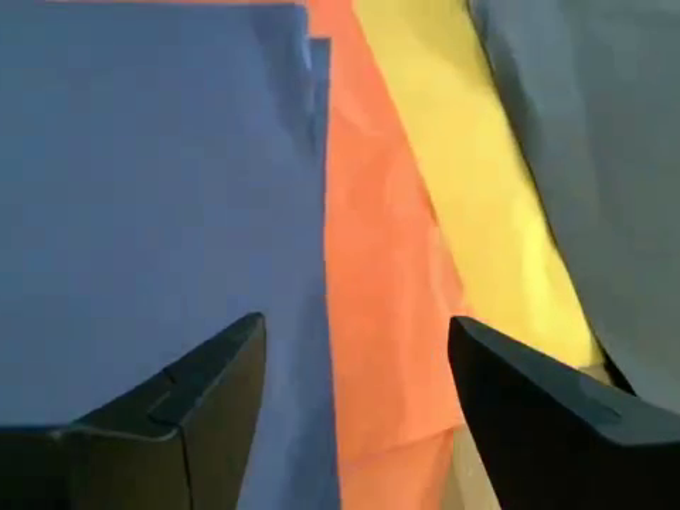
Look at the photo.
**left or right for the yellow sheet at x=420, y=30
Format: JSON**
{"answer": "right"}

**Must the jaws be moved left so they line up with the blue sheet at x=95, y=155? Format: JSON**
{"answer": true}

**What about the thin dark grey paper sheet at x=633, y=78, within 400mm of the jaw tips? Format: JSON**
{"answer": true}

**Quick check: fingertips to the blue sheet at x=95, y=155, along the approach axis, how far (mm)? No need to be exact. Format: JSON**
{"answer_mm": 86}

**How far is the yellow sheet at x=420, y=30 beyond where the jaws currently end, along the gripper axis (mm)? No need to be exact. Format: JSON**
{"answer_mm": 159}

